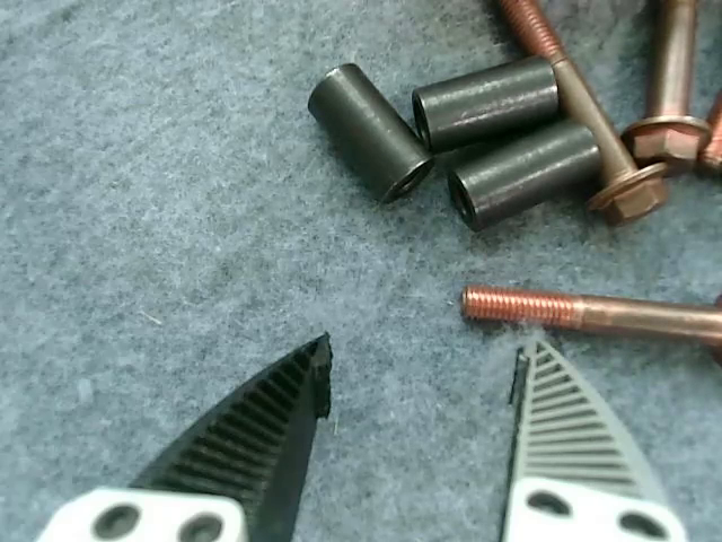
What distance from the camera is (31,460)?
0.454ft

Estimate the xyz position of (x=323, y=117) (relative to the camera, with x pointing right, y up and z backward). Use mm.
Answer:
(-10, 39, -131)

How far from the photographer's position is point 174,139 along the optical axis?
14.4cm

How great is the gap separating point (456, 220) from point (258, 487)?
0.272 feet

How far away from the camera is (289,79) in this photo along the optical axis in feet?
0.470

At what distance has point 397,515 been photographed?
129mm

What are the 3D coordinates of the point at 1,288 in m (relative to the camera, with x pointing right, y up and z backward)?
(-0.102, -0.005, -0.144)

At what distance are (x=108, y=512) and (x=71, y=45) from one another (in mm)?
137

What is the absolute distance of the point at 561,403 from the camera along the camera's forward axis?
10.3 cm

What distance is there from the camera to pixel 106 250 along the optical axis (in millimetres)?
143

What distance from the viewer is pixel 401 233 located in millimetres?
136

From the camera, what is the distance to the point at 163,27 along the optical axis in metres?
0.148

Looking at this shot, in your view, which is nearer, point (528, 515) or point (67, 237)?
point (528, 515)

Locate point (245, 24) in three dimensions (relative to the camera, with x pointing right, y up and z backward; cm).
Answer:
(-3.3, 7.1, -14.6)

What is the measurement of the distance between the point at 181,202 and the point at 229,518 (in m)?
0.095

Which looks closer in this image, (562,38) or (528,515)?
(528,515)

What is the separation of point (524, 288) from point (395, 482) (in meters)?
0.060

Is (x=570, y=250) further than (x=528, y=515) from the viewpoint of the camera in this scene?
Yes

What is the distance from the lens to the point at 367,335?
0.134m

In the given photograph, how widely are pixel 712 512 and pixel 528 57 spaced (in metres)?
0.123

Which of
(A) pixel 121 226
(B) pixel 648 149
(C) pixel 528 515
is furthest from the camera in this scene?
(A) pixel 121 226

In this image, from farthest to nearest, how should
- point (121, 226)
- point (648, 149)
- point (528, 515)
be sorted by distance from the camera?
point (121, 226), point (648, 149), point (528, 515)

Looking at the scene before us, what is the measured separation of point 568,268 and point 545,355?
0.027 meters
